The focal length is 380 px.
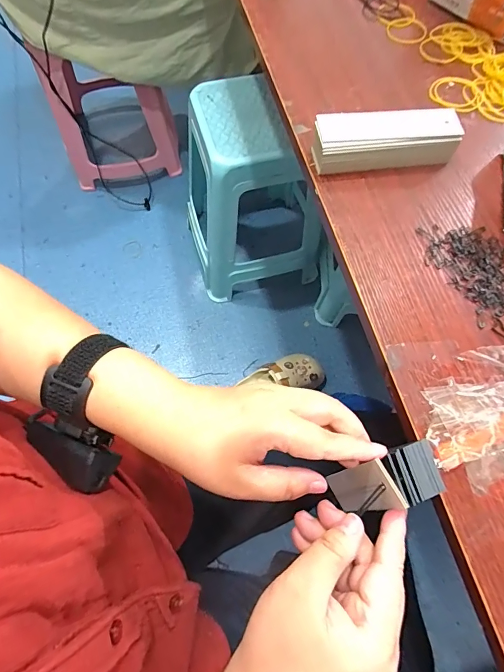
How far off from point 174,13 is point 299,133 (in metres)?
0.740

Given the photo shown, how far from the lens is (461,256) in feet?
1.028

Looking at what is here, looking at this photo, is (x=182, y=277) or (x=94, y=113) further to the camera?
(x=94, y=113)

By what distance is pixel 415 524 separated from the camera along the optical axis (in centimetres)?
87.0

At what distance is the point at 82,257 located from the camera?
1174 mm

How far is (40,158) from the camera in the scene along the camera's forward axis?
4.031 ft

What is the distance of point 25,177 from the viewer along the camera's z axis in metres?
1.227

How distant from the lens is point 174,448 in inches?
9.24

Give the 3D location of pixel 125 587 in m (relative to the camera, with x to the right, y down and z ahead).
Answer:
(-0.093, 0.184, 0.278)

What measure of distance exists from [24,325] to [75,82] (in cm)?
143.0

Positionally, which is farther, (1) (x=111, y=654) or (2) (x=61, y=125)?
(2) (x=61, y=125)

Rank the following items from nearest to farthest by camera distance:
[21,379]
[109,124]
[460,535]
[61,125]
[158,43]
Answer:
[460,535]
[21,379]
[158,43]
[61,125]
[109,124]

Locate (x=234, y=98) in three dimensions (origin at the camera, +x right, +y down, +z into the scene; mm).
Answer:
(-37, -493, 787)

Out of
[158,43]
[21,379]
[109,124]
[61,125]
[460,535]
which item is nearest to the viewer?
[460,535]

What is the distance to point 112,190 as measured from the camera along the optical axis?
1242 millimetres

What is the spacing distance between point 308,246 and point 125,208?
2.089 ft

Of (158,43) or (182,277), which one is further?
(182,277)

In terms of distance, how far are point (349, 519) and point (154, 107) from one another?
1.162 metres

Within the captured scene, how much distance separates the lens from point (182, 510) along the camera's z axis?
0.383 meters

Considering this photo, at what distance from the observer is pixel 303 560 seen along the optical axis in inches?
8.42

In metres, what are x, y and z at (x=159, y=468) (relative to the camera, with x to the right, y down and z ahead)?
(-0.093, 0.133, 0.380)

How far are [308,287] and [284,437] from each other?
937 mm
